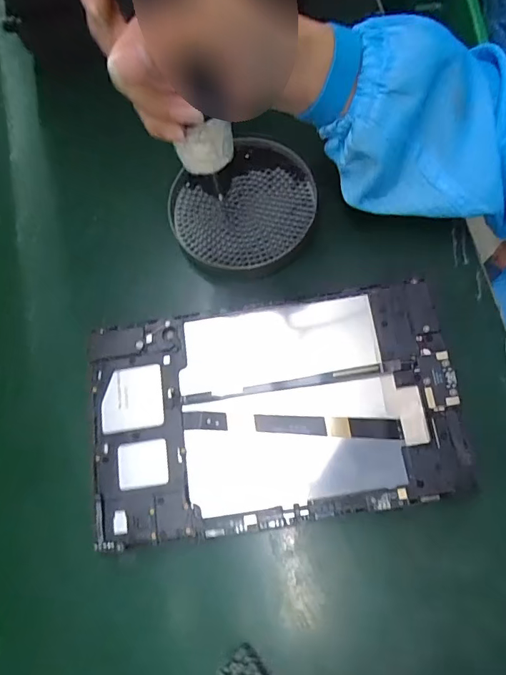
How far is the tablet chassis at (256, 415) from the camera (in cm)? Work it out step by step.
Edge pixels: (93, 444), (458, 386)
Physical size ≈ 24.6 cm
Apparent size = √((458 − 93)² + (444 − 386)²) = 370 px
Focal length ≈ 440 px
Distance = focal length × physical size ÷ apparent size = 440 × 24.6 ÷ 370 = 29.3 cm
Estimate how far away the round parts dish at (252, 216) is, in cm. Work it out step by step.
Edge pixels: (167, 206), (318, 206)
Physical size ≈ 11.8 cm
Apparent size = 318 − 167 = 151 px
Distance = focal length × physical size ÷ apparent size = 440 × 11.8 ÷ 151 = 34.4 cm
